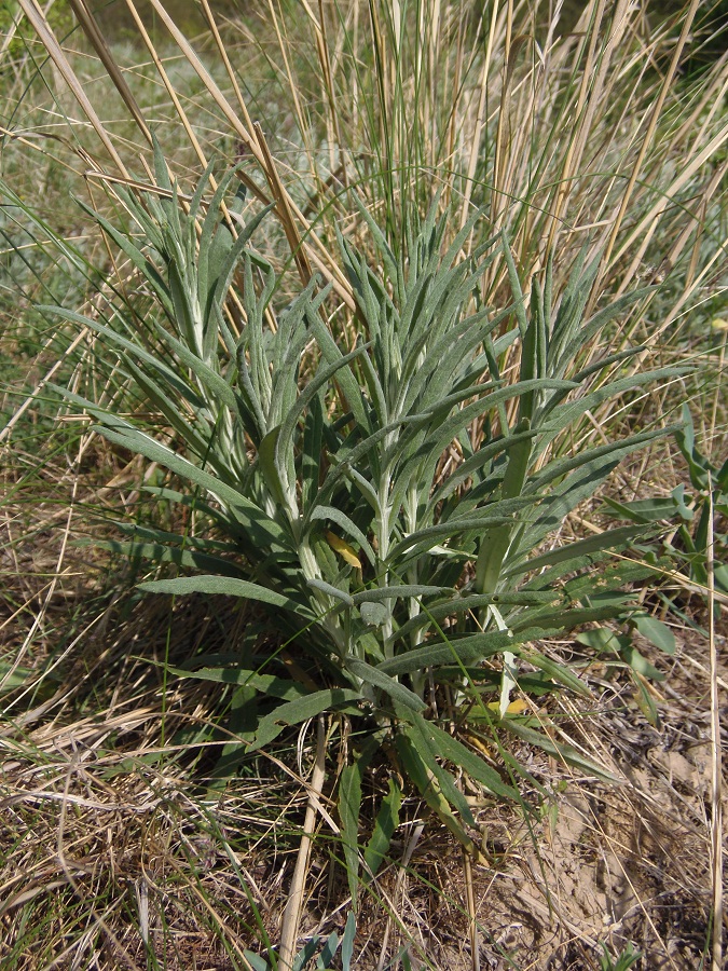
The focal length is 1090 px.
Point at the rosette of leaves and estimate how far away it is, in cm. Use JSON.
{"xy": [374, 481], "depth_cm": 47.6}
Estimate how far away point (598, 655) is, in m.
0.591
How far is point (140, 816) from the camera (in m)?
0.504
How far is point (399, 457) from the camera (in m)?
0.476
